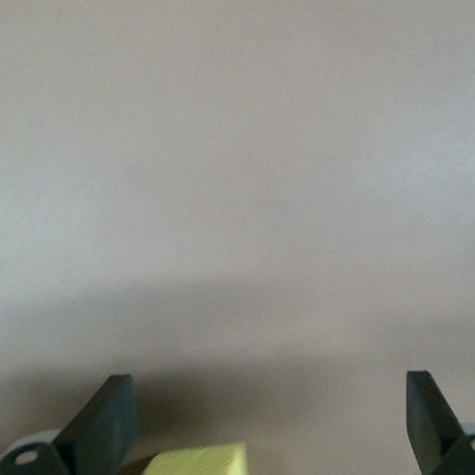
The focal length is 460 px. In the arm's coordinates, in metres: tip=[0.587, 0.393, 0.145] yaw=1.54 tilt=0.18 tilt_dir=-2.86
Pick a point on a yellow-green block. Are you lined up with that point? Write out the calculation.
Yellow-green block: pixel (213, 469)
Going straight down, the gripper lands at: (297, 310)
Gap right in the picture: about -0.051 m
Gap up in the picture: about -0.095 m
Picture right, in the arm's axes = (cos(yaw), sin(yaw)) = (cos(1.54), sin(1.54)) = (0.031, 1.000)
Picture up, in the arm's axes = (-sin(yaw), cos(yaw)) = (-1.000, 0.031)
Move = gap right * picture right + gap up * picture up = -0.051 * (0.031, 1.000) + (-0.095) * (-1.000, 0.031) = (0.093, -0.054) m
New position = tip + move = (0.587, 0.393) + (0.093, -0.054) = (0.680, 0.339) m
Distance to move = sqrt(0.093^2 + (-0.054)^2) = 0.108 m
Lined up (within 0.02 m)? 0.108 >= 0.02, so no
